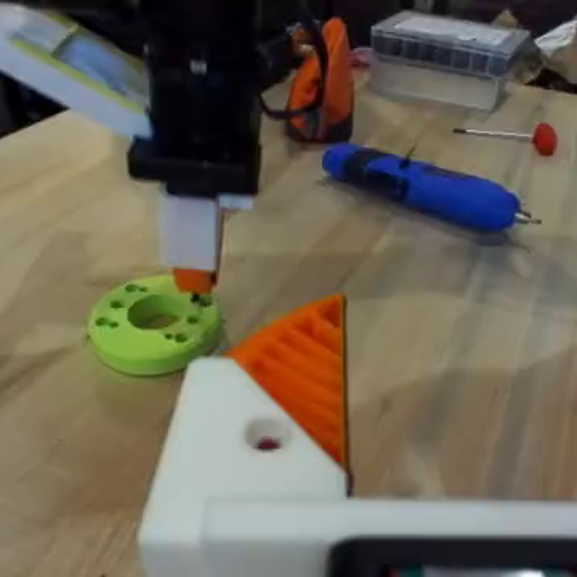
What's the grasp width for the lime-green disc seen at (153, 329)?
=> roughly 0.085m
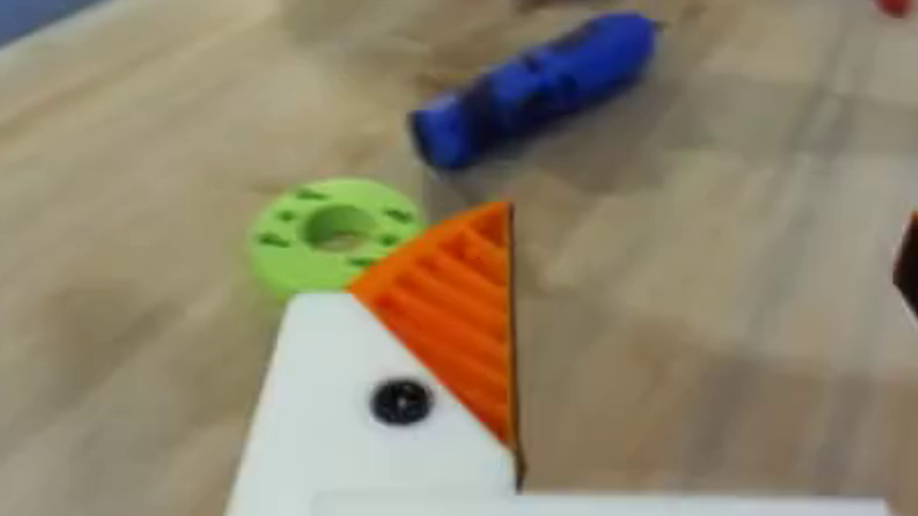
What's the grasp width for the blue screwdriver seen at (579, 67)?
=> roughly 0.047m
